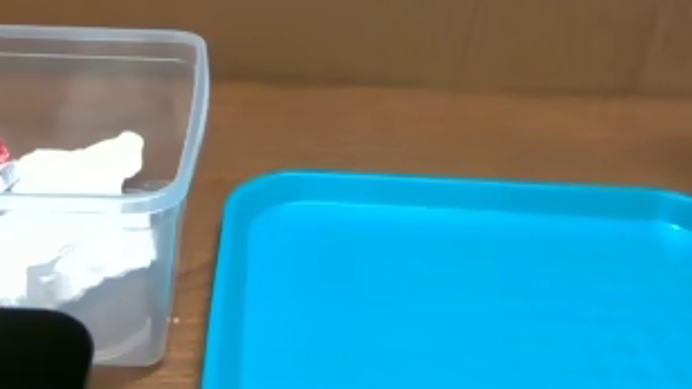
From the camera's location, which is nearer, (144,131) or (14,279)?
(14,279)

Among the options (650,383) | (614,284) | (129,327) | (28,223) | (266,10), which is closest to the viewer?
(28,223)

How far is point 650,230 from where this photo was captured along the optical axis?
47.1 centimetres

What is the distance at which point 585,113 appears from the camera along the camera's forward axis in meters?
0.619

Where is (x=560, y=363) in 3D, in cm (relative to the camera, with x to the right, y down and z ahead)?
(9.6, 7.7, 36.0)

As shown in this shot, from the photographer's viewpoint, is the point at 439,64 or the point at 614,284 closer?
the point at 614,284

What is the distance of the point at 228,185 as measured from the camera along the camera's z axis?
18.38 inches

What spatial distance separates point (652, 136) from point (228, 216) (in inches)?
13.98

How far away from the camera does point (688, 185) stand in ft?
1.752

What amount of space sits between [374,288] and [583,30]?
13.32 inches

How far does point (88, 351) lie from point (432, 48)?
419mm

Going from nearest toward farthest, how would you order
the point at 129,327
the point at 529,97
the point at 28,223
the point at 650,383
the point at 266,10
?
the point at 28,223 → the point at 129,327 → the point at 650,383 → the point at 266,10 → the point at 529,97

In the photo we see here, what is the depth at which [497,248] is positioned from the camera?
0.435 m

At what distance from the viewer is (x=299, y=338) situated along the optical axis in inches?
13.73

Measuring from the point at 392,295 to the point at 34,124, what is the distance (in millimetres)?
234

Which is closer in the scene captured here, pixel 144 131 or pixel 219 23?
pixel 144 131

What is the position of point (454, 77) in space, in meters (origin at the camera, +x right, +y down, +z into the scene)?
(0.086, -0.097, 0.629)

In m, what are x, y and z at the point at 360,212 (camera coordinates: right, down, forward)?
(0.007, 0.011, 0.450)

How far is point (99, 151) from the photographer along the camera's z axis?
42.7 centimetres

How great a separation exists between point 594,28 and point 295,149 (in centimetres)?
27.1

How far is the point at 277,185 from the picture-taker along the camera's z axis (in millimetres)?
444

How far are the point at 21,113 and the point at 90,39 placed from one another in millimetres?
66

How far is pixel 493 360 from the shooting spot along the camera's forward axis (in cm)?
35.5
